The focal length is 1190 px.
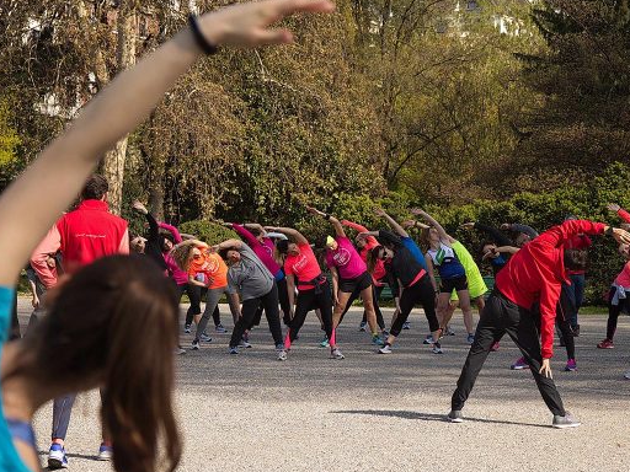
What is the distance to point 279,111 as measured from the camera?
98.3 ft

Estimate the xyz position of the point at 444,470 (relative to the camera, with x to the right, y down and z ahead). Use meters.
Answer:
(0.84, 1.52, 7.71)

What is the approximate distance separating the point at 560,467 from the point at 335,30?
24780 millimetres

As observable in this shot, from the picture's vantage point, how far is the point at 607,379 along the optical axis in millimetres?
13074

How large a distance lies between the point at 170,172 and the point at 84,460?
61.2 feet

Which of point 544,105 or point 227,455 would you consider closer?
point 227,455

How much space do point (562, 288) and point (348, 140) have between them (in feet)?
60.5

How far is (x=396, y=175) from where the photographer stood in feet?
146

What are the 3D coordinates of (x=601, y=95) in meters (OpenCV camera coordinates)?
(8.12, -4.00, 33.75)

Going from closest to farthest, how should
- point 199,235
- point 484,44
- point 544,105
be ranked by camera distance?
point 199,235, point 544,105, point 484,44

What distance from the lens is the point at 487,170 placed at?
35902mm

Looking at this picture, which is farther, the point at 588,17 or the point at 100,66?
the point at 588,17

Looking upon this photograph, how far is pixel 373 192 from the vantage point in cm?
3713

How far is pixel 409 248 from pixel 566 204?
13.0 meters

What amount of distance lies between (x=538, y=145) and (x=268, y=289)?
20.6 metres

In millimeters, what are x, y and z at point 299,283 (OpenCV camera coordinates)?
(-198, 610, 15303)

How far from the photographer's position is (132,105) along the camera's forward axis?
6.43ft

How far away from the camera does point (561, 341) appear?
16.0 metres

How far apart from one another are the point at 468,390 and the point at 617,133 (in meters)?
23.9

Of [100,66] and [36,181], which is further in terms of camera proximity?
[100,66]

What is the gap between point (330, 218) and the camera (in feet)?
52.3

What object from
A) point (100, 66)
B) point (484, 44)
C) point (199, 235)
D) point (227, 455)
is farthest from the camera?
point (484, 44)

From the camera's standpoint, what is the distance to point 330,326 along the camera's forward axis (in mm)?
15348
